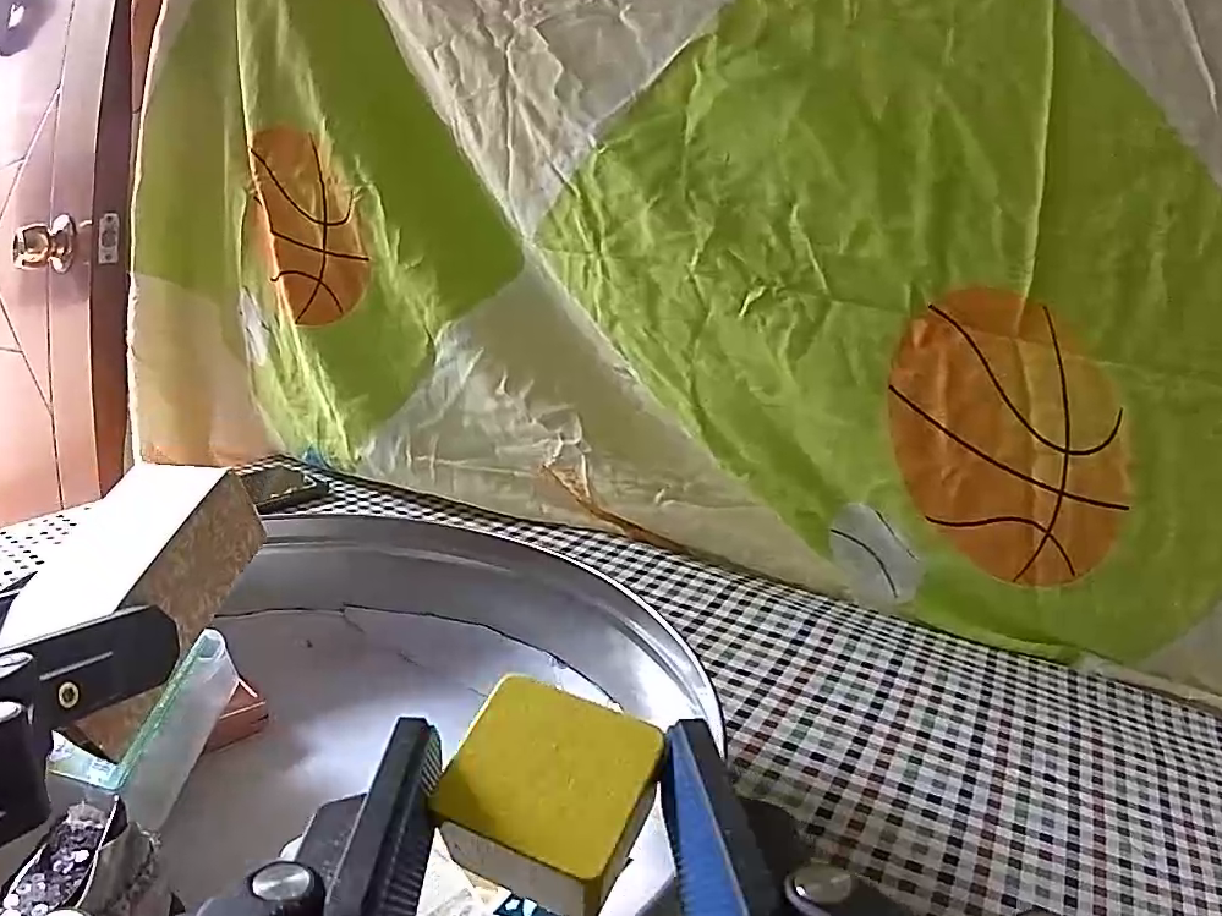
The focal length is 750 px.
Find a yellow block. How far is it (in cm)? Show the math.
Position in the image: (547, 786)
Edges: (458, 747), (636, 835)
Apparent size = sqrt((636 - 458)**2 + (835 - 747)**2) = 199 px
Actual size ~ 2.9 cm
Distance from the camera = focal length * actual size / apparent size = 750 * 2.9 / 199 = 10.9 cm
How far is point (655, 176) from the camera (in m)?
0.395
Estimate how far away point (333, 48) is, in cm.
47.4
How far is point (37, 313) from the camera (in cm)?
70.6
